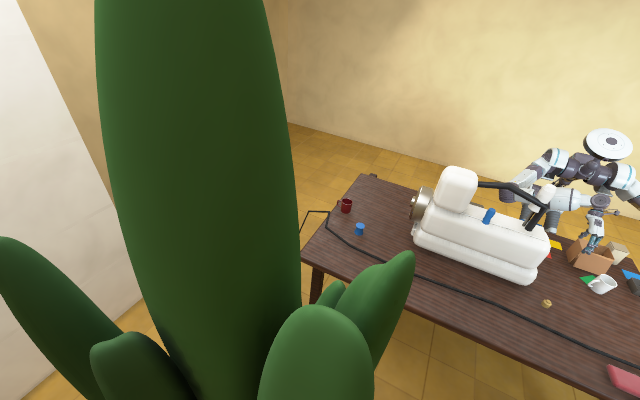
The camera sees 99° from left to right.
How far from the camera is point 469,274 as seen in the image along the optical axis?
1.573m

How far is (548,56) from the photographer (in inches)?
119.95

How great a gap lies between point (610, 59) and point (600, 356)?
3.209 meters

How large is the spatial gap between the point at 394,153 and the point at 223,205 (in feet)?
14.595

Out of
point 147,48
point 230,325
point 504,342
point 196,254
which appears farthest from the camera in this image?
point 504,342

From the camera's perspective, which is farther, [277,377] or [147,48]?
[277,377]

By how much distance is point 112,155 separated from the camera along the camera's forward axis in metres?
0.185

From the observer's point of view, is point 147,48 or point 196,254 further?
point 196,254

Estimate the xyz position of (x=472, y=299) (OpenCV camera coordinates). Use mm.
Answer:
(801, 523, 1440)

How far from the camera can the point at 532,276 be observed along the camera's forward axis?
1458mm

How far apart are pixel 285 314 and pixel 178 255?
0.134 meters

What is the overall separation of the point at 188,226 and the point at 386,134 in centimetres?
442.7

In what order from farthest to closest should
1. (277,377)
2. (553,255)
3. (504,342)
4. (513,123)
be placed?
(513,123) > (553,255) > (504,342) > (277,377)

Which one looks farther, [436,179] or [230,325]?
[436,179]

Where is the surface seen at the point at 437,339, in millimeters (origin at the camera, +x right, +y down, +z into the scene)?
(864, 1025, 2014)

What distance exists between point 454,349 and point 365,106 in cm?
342.8

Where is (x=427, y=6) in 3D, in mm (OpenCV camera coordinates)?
(1294, -2329, 3299)

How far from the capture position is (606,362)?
1.231 meters

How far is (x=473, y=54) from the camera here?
10.945 ft

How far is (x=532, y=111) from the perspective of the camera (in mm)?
3361

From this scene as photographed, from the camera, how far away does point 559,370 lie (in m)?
1.187

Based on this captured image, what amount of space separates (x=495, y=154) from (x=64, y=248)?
454.3 cm

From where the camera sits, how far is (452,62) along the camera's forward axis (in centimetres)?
347.2
